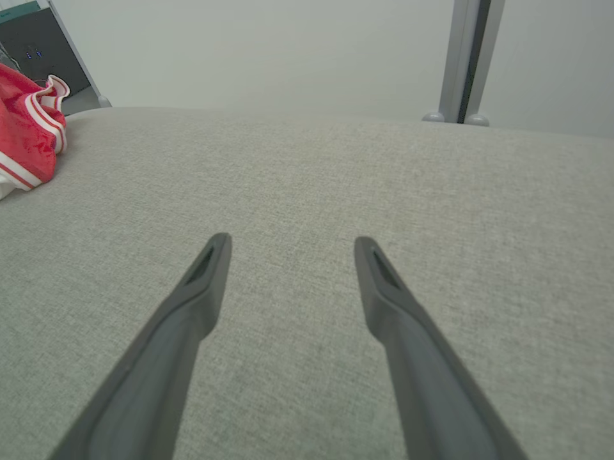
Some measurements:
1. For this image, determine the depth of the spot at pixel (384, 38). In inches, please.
approx. 20.2 inches
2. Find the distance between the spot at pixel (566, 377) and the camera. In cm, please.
approx. 12.3 centimeters
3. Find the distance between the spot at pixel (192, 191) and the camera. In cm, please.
approx. 24.7 centimeters
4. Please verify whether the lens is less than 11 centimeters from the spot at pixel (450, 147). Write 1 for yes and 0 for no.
0
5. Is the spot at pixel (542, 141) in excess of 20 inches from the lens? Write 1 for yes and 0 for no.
0
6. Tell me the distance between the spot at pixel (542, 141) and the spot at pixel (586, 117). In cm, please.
approx. 31.8 centimeters
